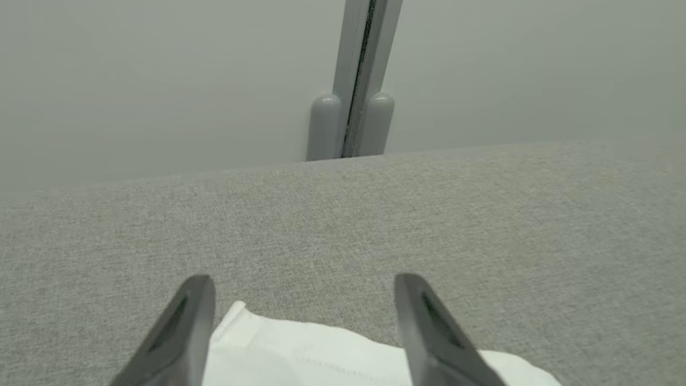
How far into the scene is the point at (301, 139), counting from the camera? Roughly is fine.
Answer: 639mm
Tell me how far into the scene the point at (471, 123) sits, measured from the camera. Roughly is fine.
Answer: 710mm
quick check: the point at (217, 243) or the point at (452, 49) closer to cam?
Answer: the point at (217, 243)
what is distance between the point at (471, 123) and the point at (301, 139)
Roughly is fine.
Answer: 262mm
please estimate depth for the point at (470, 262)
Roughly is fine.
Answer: 223mm
